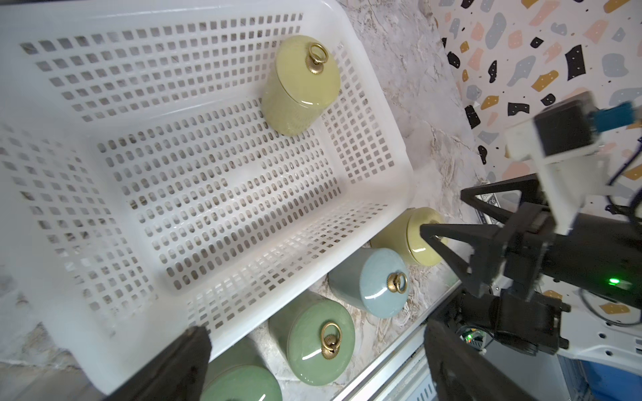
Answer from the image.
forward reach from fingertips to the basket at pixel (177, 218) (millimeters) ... 167
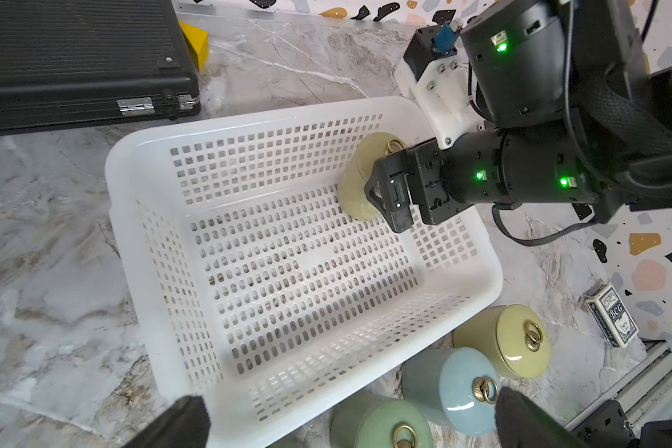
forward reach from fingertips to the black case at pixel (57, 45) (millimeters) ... 288
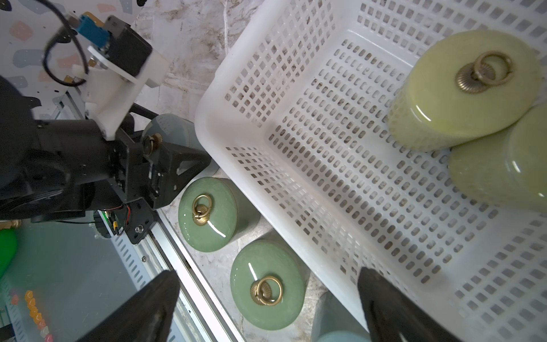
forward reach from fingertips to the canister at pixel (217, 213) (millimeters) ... 103
